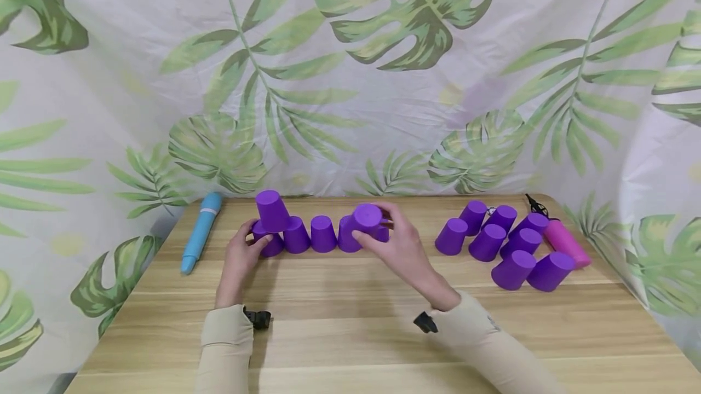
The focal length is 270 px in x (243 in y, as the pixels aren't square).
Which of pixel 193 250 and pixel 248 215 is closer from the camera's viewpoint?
pixel 193 250

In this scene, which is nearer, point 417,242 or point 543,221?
point 417,242

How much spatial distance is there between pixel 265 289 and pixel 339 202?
0.30m

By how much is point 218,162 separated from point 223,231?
0.605 feet

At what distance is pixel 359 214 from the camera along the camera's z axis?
39.6 centimetres

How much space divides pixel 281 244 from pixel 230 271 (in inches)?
5.90

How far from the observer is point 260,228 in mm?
541

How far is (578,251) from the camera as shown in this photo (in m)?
0.58

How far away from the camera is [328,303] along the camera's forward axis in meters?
0.51

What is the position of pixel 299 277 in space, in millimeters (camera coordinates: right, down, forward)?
(-132, 188, 557)

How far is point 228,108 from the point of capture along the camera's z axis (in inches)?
20.35

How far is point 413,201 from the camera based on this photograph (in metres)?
0.75

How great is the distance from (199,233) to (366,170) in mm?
424

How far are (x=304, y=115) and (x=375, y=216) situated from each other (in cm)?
32.0

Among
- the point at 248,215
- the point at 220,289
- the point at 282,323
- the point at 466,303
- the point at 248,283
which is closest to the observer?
the point at 466,303

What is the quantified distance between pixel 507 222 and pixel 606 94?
0.34 m

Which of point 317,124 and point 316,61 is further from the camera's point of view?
point 317,124

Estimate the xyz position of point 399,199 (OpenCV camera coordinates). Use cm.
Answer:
(10.5, 0.7, 75.7)

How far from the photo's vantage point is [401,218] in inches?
14.92

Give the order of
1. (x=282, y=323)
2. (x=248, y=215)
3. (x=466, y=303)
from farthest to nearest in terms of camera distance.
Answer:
(x=248, y=215) > (x=282, y=323) > (x=466, y=303)

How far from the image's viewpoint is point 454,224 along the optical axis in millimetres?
562

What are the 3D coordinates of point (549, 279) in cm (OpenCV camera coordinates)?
(36.1, 17.7, 51.5)

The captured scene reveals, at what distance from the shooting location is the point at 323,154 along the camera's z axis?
0.65 m
